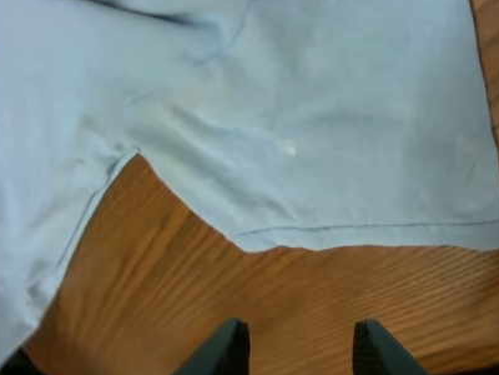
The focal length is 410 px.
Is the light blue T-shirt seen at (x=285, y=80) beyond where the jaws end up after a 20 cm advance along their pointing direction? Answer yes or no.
no
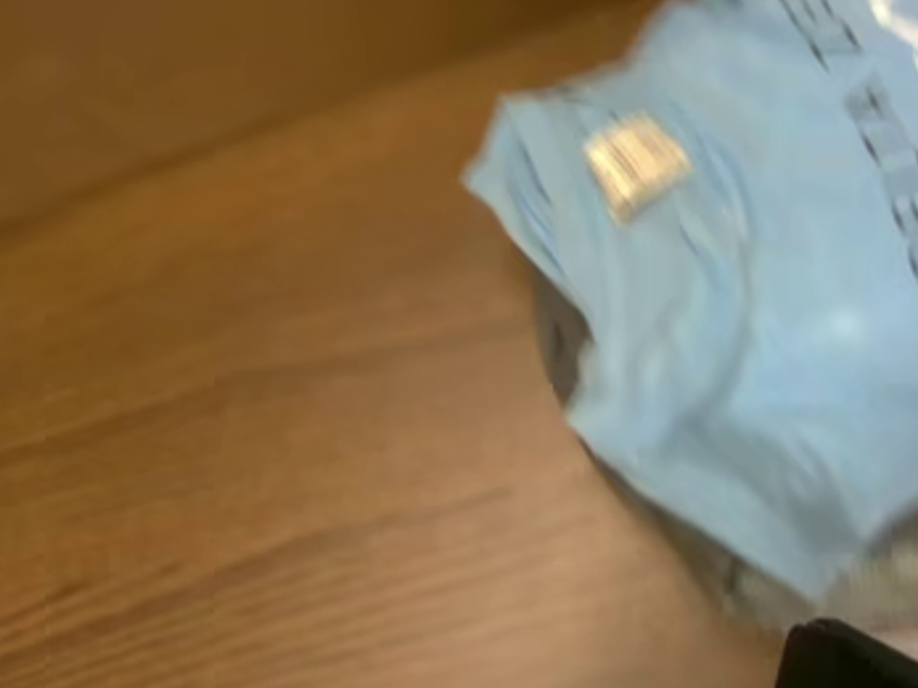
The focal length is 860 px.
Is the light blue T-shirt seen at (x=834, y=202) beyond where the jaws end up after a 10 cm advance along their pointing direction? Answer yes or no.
yes
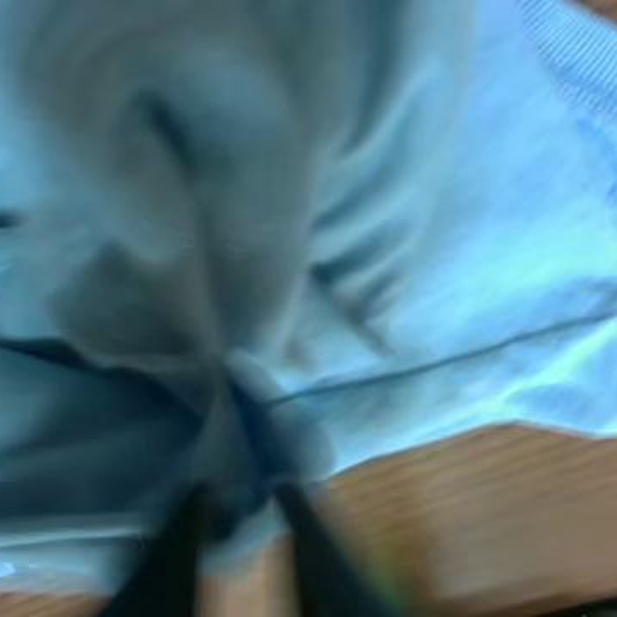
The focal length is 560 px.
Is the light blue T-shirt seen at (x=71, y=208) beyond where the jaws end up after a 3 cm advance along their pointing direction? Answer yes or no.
yes
